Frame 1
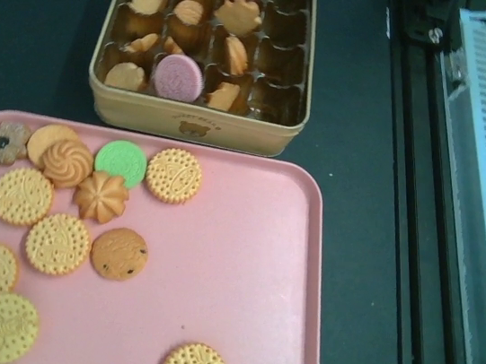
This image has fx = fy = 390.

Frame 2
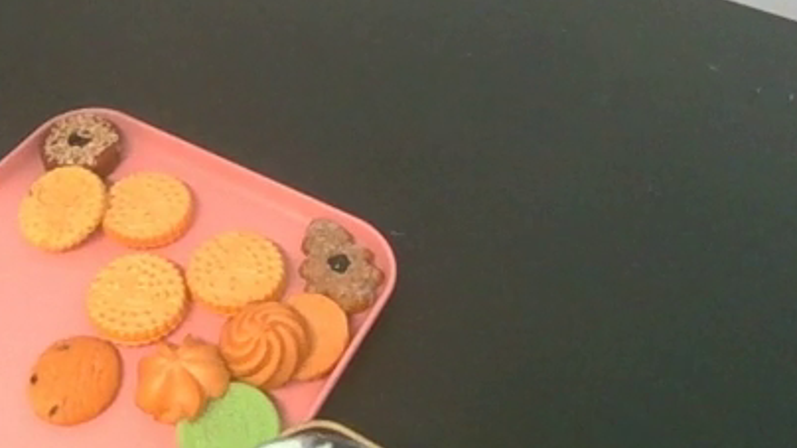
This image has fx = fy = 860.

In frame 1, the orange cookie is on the left.
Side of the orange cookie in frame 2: left.
